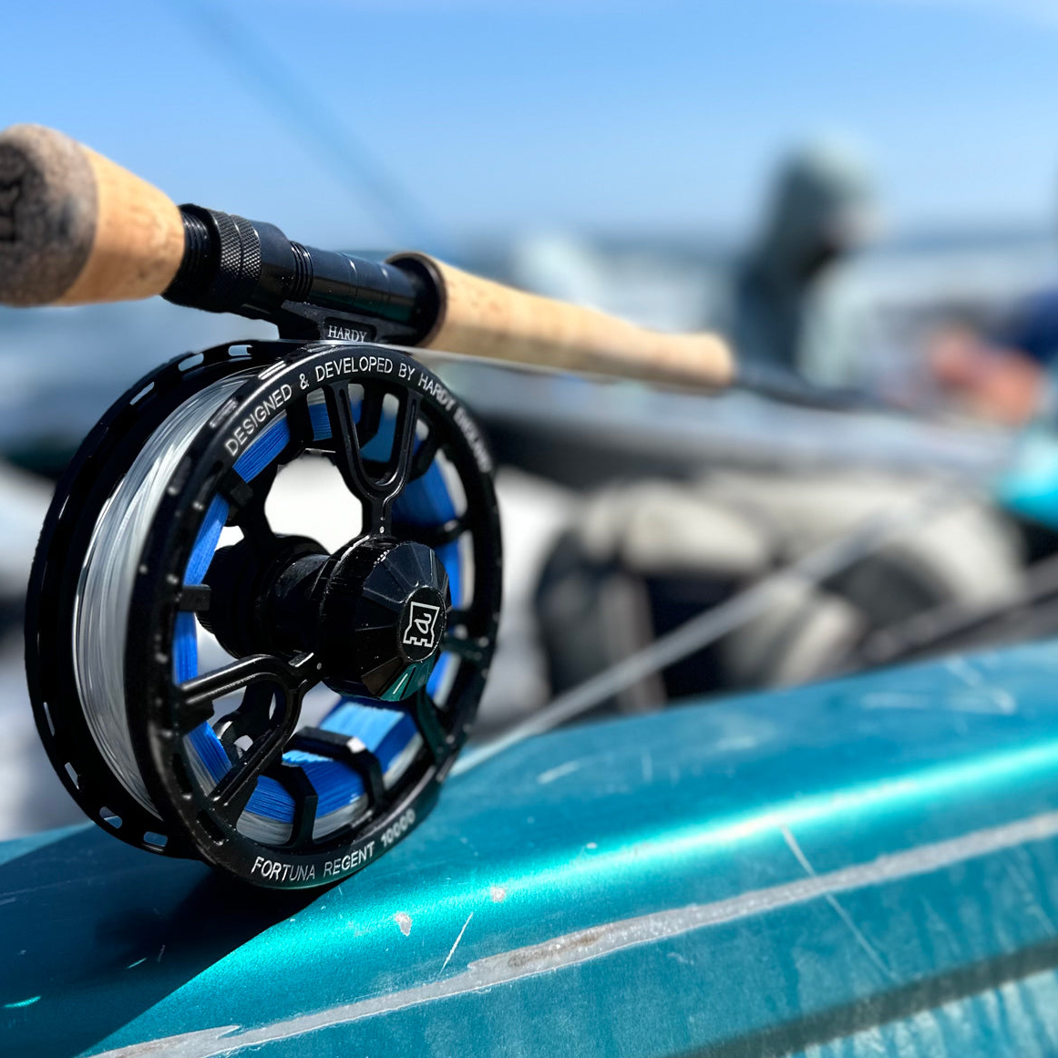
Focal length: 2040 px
| width of the black reel frame in scene | 113 millimetres |
| point-to-point distance the black reel frame @ <253, 672>–the cork rod butt @ <61, 225> | 103 millimetres |
